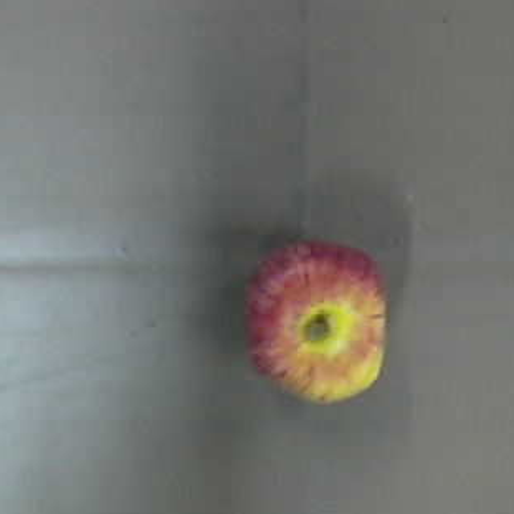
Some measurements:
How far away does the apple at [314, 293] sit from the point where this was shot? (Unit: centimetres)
about 30.7 cm

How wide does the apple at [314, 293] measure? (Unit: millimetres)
about 54 mm

